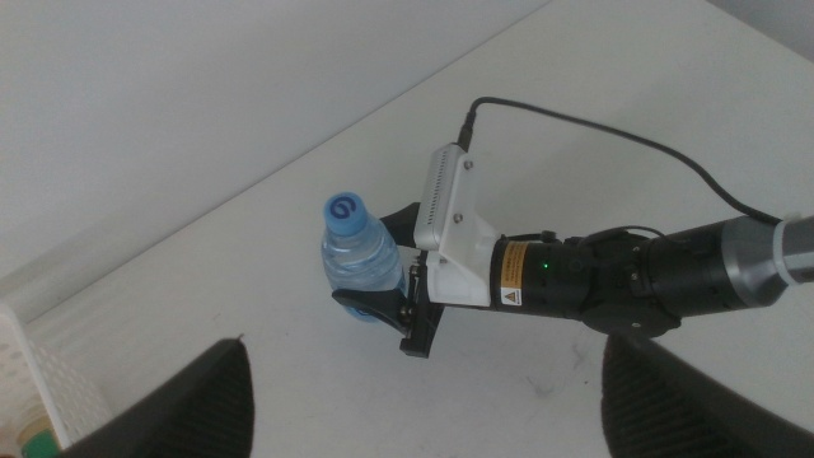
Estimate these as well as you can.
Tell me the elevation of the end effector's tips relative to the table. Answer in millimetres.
410 mm
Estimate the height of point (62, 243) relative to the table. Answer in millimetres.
75 mm
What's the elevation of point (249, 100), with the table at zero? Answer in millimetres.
116 mm
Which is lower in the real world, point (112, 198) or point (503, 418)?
Point (503, 418)
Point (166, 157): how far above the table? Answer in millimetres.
104 mm
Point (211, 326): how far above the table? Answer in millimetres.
0 mm
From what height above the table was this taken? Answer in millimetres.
526 mm
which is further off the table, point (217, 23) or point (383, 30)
Point (217, 23)
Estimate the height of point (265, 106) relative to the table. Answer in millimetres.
99 mm
